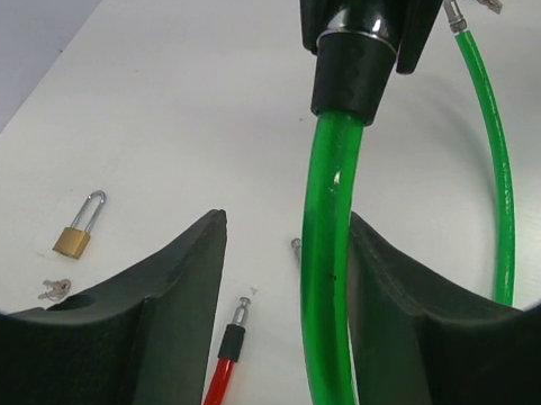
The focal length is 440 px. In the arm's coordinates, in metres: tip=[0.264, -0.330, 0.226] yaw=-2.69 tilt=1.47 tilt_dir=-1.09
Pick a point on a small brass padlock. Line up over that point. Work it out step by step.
Small brass padlock: at (72, 242)
Spot straight below the gripper: (366, 346)
Gap right in the picture: about -0.278 m
Gap up in the picture: about 0.108 m
Picture right, in the arm's axes = (cos(yaw), sin(yaw)) = (cos(-2.69), sin(-2.69)) = (-0.900, -0.436)
Picture up, in the arm's axes = (-sin(yaw), cos(yaw)) = (0.436, -0.900)
Move = gap right * picture right + gap up * picture up = -0.278 * (-0.900, -0.436) + 0.108 * (0.436, -0.900) = (0.297, 0.024) m
New position = tip + move = (0.264, -0.330) + (0.297, 0.024) = (0.561, -0.306) m
Distance to move = sqrt(0.297^2 + 0.024^2) = 0.298 m
Lined up already (within 0.02 m)? 0.298 >= 0.02, so no
